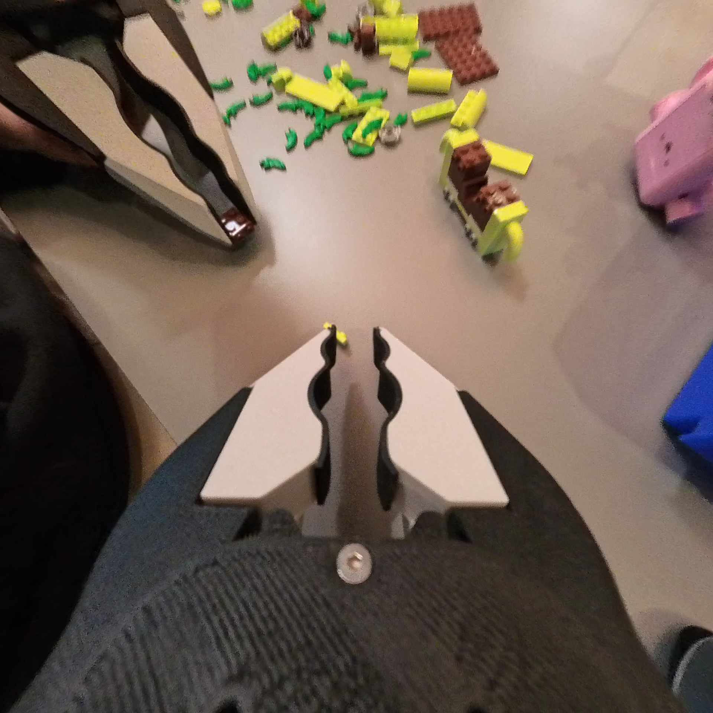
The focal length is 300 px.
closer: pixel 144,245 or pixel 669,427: pixel 669,427
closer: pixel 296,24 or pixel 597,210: pixel 597,210
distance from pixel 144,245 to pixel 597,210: 0.303 meters
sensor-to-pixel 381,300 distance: 0.185 meters
